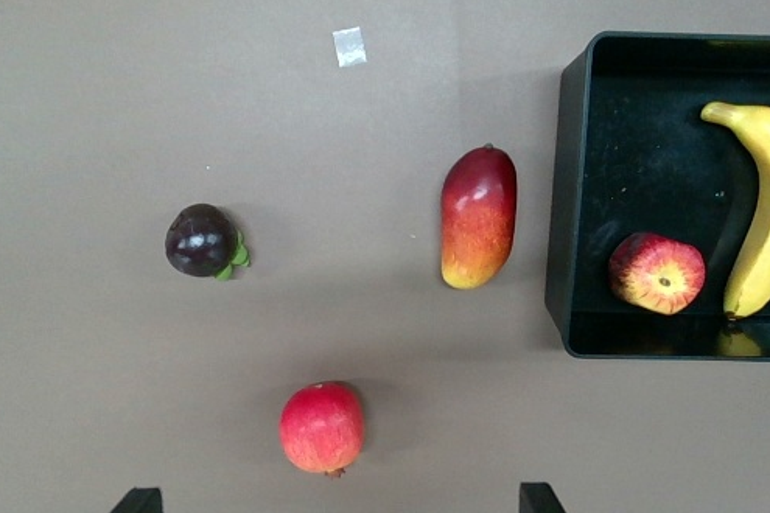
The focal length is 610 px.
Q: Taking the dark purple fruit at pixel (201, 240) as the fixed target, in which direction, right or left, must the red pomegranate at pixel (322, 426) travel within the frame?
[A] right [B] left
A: [B] left
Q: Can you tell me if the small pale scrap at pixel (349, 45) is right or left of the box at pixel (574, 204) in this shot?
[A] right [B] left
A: [B] left
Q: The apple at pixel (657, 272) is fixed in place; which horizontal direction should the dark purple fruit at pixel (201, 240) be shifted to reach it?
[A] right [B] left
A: [A] right
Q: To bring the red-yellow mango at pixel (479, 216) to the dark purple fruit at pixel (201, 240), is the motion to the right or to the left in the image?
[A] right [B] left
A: [B] left
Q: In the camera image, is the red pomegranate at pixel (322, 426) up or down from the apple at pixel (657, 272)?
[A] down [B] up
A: [A] down
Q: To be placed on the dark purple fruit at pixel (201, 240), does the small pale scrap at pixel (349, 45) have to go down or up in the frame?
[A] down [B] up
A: [A] down
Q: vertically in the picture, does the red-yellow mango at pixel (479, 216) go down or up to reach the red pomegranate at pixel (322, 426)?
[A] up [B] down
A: [B] down
